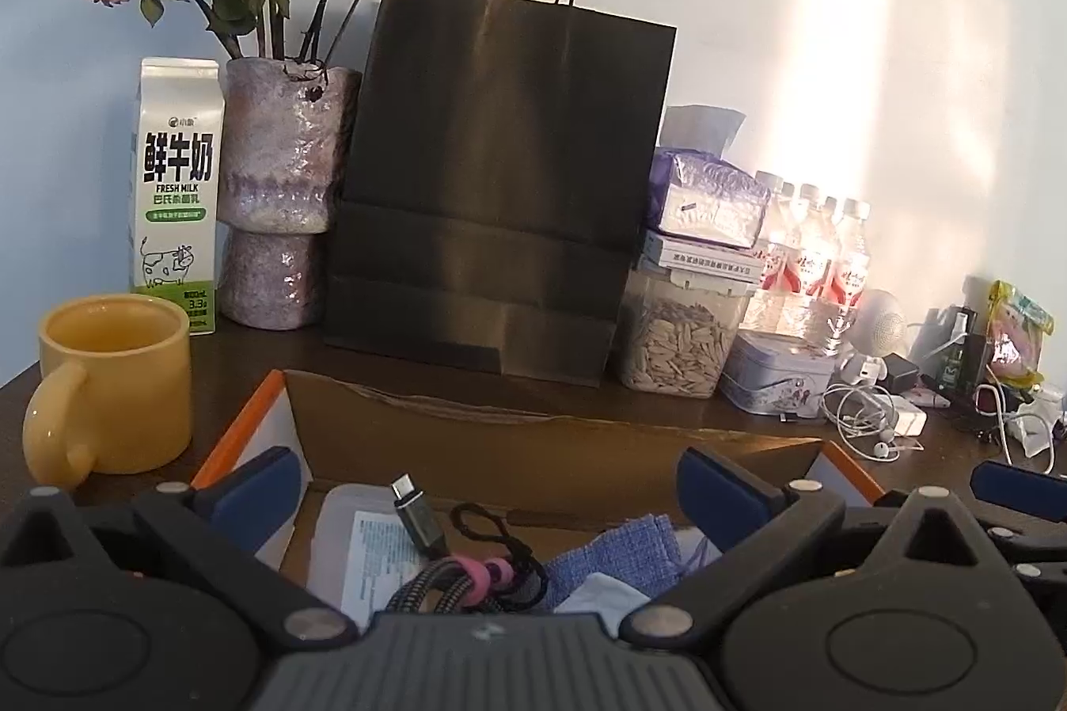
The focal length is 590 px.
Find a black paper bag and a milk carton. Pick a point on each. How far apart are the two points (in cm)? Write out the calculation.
Black paper bag: pixel (494, 172), depth ≈ 49.2 cm
Milk carton: pixel (176, 194), depth ≈ 42.7 cm
Difference across the image ≈ 25.8 cm
Depth difference = 49.2 − 42.7 = 6.5 cm
Straight-line distance = √(difference across the image² + depth difference²) = √(25.8² + 6.5²) = 26.6 cm
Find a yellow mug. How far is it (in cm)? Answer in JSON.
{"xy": [110, 383], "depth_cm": 26.0}
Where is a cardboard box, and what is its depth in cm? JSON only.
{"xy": [494, 442], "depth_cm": 30.8}
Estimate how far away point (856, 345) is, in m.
0.626
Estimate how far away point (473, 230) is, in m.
0.504
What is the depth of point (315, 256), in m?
0.526
